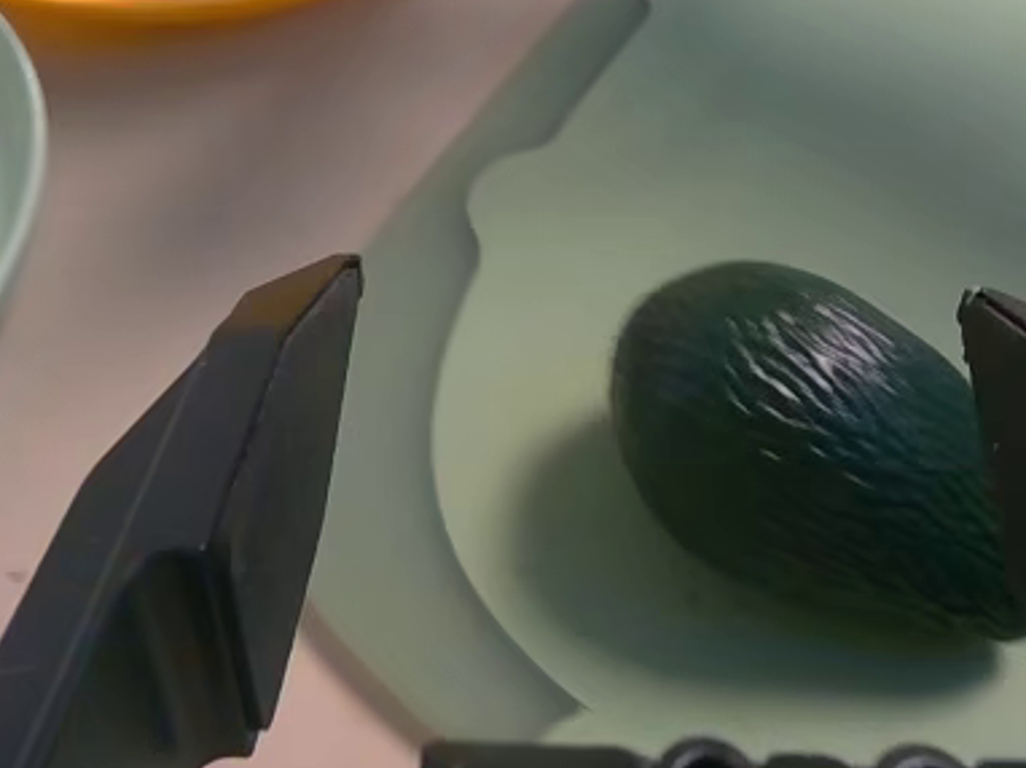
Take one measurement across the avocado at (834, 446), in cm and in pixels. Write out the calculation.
True size ≈ 5.3 cm
Opposite edges: (785, 596), (880, 310)
Size in the image = sqrt((880 - 785)^2 + (596 - 310)^2) = 301 px
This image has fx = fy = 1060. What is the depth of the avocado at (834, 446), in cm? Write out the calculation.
Distance = focal length * true size / size in the image = 1060 * 5.3 / 301 = 18.7 cm
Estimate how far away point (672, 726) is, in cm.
19.3
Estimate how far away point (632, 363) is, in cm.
19.4
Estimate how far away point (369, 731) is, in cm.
19.5
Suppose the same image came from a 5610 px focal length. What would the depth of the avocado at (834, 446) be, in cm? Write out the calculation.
Distance = focal length * true size / size in the image = 5610 * 5.3 / 301 = 98.8 cm
